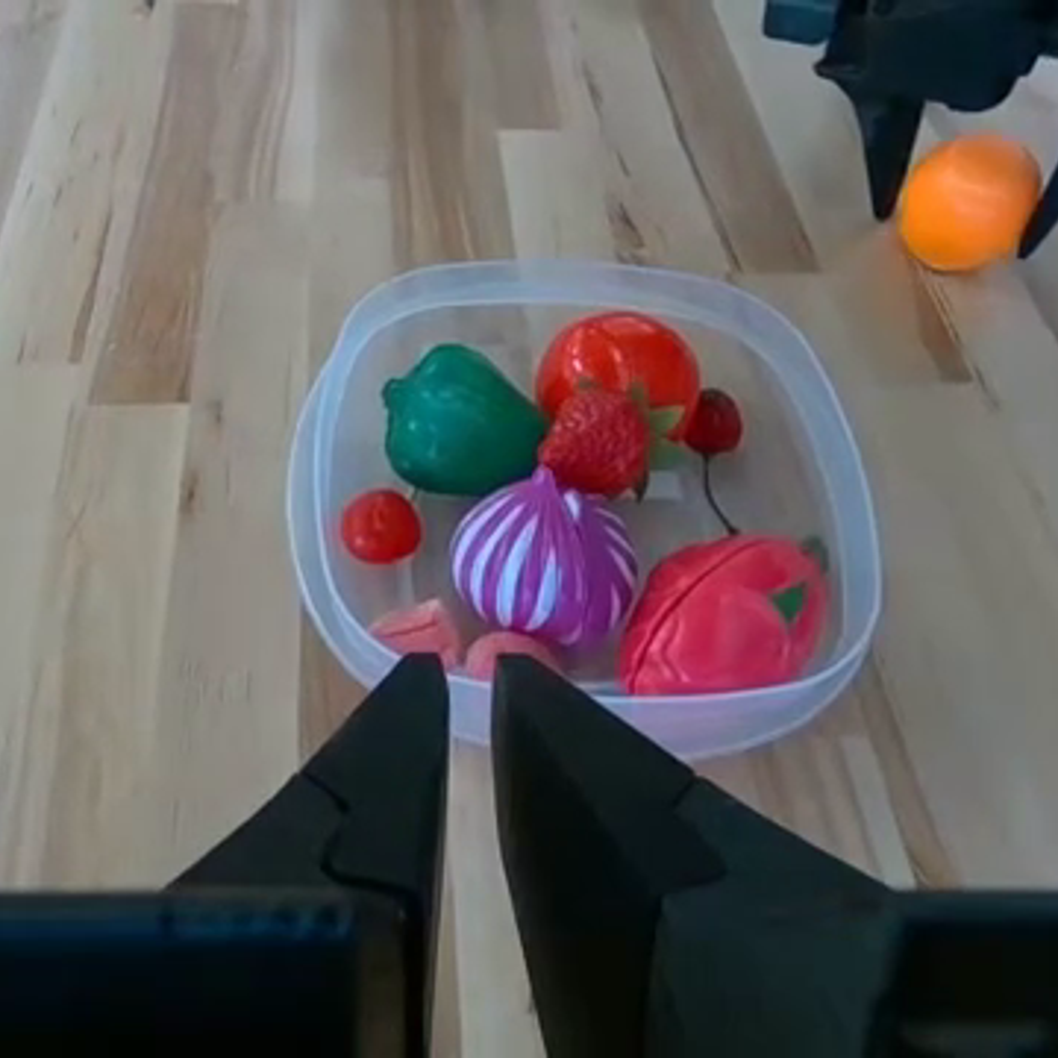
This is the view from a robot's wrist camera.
Someone faces the lens and wants the red tomato located at (380, 530). Starting from the purple onion, which way should they reach, their left or right?
Options: left | right
right
Starting at the red tomato located at (380, 530) and applying the offset to the purple onion twice, on which side of the purple onion do you land, right or left?
Options: left | right
right
If your backpack had only a little room left, which would be easier to squeeze in: the purple onion or the red tomato located at (380, 530)?
Options: the purple onion | the red tomato
the red tomato
Would making a life-size cutout of the red tomato located at (380, 530) as large as the purple onion really is require scaling it up?
Options: no | yes
yes
